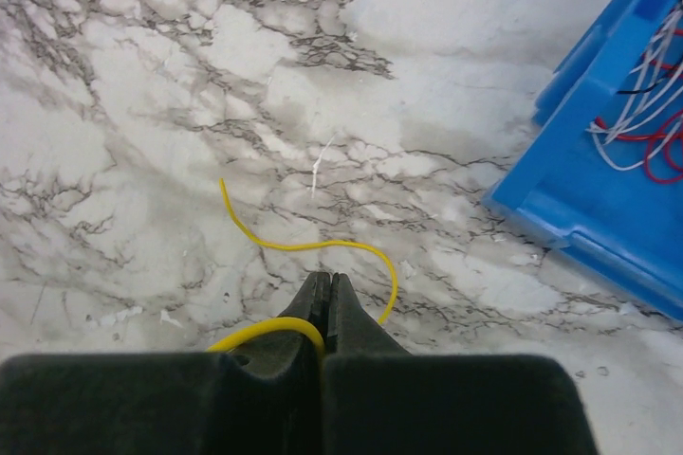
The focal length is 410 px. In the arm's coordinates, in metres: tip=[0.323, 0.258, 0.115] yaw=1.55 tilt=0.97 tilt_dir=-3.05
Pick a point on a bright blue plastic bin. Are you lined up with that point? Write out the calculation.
Bright blue plastic bin: pixel (619, 220)
Where the gripper would land if lowered straight down: (366, 275)
Offset right in the image ≈ 0.141 m
Offset up in the image ≈ 0.030 m
Image right, in the arm's axes = (cos(yaw), sin(yaw)) = (cos(1.55), sin(1.55)) = (0.021, 1.000)
Image up, in the arm's axes = (-sin(yaw), cos(yaw)) = (-1.000, 0.021)
Move = offset right × image right + offset up × image up = 0.141 × (0.021, 1.000) + 0.030 × (-1.000, 0.021) = (-0.027, 0.142) m
New position = tip + move = (0.323, 0.258) + (-0.027, 0.142) = (0.296, 0.400) m
Length of the move = √((-0.027)² + 0.142²) = 0.145 m
Lined up (within 0.02 m)? 0.145 ≥ 0.02, so no
